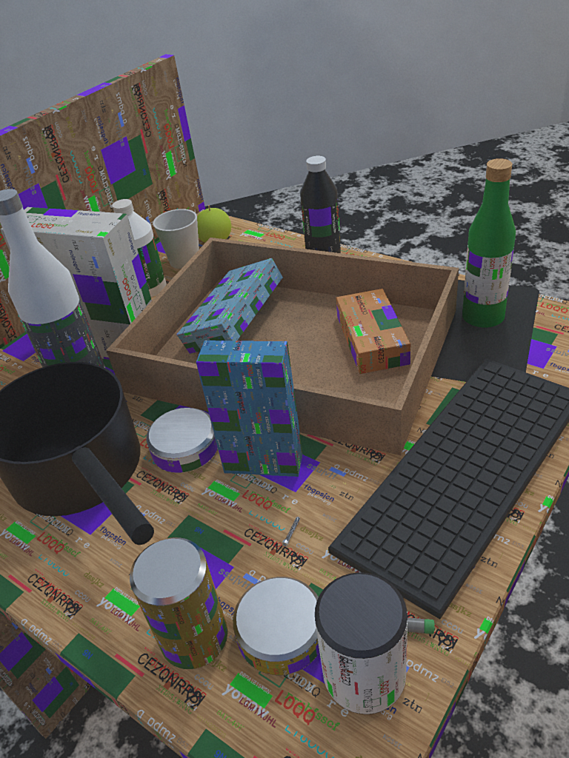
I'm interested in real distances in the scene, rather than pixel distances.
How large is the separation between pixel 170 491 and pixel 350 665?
1.120 feet

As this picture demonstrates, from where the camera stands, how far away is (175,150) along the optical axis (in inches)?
48.35

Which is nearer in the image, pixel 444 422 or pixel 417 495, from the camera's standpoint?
pixel 417 495

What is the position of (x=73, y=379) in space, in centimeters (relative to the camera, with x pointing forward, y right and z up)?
(86.0, -27.0, 0.0)

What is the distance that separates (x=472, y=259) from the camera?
0.903 meters

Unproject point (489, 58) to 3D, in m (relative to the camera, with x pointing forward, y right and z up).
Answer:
(3.260, 0.995, 1.556)

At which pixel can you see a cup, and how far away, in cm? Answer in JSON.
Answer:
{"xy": [178, 239], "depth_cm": 112.4}

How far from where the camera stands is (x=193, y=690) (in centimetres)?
61.2

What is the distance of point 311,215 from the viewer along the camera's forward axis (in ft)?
3.542

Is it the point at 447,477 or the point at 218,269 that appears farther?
the point at 218,269

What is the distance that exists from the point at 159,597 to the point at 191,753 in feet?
0.472

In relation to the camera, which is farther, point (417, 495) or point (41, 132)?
point (41, 132)

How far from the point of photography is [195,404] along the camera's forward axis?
890mm

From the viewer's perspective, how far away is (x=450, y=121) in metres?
3.405

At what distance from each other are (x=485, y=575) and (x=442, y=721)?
151 mm

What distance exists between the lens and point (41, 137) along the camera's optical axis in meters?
0.998

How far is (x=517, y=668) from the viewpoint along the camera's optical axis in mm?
1470

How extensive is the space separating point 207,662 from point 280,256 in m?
0.625

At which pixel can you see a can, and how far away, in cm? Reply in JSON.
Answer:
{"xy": [181, 440], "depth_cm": 80.5}
